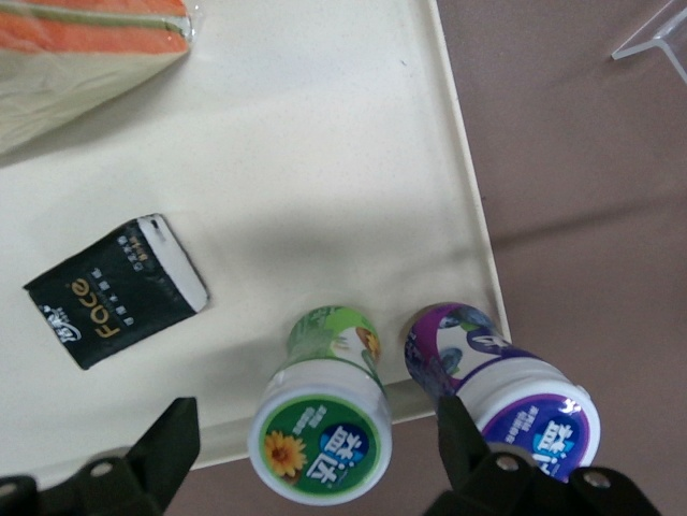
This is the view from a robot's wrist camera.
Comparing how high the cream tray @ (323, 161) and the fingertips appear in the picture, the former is higher.
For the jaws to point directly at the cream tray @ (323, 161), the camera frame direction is up.
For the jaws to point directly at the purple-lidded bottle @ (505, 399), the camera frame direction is up.
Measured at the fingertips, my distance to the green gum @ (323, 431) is 1.1 centimeters.
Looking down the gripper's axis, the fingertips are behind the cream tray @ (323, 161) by 6.8 centimeters.
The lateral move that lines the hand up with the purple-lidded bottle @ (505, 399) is 6.0 centimeters to the right.
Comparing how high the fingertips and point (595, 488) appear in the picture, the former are higher.
